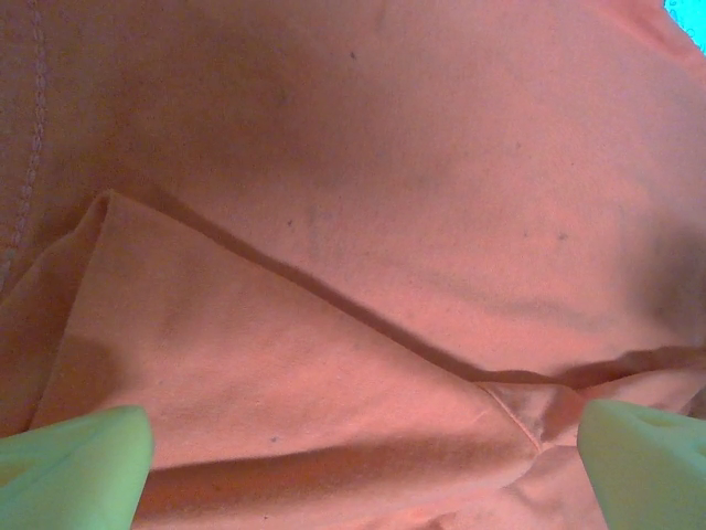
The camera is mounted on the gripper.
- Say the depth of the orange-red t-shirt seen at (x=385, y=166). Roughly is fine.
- Around 16 centimeters.
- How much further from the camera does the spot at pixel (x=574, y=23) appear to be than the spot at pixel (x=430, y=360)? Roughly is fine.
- Around 3 centimeters.
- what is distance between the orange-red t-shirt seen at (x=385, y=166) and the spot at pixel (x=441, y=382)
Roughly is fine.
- Around 9 centimeters.
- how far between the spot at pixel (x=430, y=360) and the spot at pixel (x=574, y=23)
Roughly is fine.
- Around 18 centimeters.
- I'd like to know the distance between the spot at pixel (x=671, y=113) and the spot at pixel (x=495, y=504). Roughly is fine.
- Around 26 centimeters.
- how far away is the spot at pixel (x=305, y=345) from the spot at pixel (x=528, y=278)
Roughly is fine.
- Around 12 centimeters.
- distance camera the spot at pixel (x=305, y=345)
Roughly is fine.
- Around 14 centimeters.
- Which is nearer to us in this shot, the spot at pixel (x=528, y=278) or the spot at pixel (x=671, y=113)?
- The spot at pixel (x=528, y=278).
